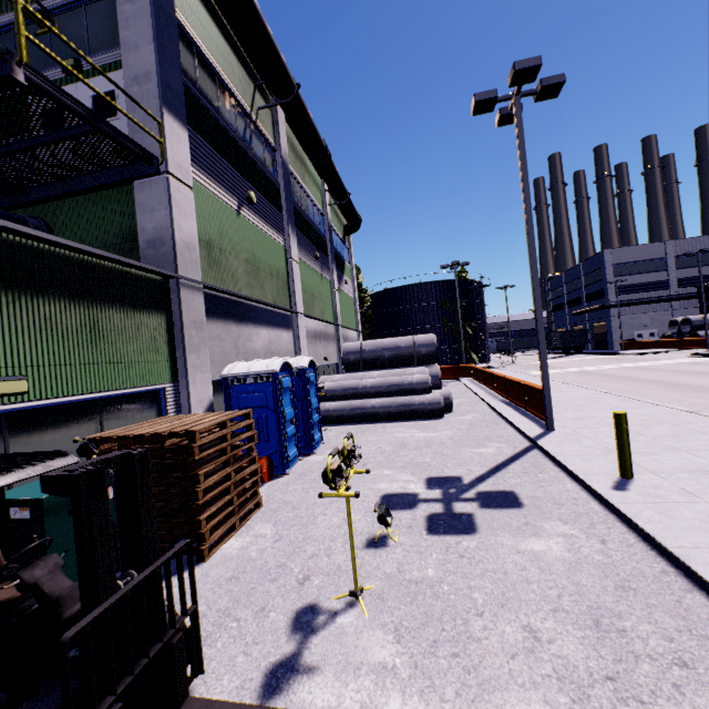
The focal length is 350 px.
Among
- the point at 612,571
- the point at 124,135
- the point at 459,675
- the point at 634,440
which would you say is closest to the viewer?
the point at 459,675

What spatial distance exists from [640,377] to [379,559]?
78.5 ft

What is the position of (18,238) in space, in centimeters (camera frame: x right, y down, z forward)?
(-499, -172, 526)

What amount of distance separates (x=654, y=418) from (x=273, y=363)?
438 inches

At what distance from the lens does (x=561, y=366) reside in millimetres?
35594

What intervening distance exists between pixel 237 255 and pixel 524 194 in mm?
9004

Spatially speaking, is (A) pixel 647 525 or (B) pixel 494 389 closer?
(A) pixel 647 525

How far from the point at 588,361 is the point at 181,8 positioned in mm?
42093

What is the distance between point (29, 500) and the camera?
4.00m

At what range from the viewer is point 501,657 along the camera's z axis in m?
3.17

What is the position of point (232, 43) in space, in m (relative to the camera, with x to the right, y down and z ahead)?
(-4.44, -11.28, 12.87)

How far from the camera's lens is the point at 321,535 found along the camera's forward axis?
5.69m

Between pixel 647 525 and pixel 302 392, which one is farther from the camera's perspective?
pixel 302 392

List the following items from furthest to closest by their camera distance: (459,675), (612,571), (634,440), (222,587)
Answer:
(634,440), (222,587), (612,571), (459,675)

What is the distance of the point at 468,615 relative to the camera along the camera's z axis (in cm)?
370

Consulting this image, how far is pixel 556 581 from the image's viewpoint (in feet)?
13.4

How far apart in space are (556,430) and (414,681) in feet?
29.2

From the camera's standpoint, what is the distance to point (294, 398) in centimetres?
1025

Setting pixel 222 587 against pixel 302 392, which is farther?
pixel 302 392

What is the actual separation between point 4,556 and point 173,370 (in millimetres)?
5048

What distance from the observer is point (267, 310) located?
13.6 meters

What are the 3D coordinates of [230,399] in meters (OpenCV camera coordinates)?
(-3.18, 1.16, 9.14)

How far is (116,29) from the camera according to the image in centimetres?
898
